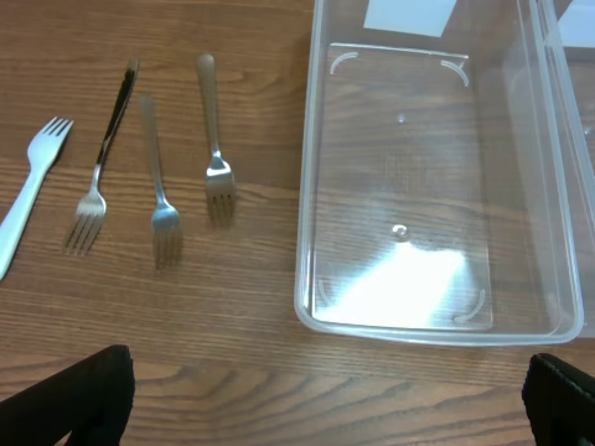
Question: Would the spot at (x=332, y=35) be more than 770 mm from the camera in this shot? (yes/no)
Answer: No.

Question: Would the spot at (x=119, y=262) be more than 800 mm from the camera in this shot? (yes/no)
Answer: No.

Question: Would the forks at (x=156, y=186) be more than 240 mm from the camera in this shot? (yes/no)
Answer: Yes.

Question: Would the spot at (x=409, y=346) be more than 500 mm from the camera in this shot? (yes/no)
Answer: No.

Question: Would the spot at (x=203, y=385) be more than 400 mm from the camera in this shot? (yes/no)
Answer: No.

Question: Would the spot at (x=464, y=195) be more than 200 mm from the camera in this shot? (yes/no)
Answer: Yes.

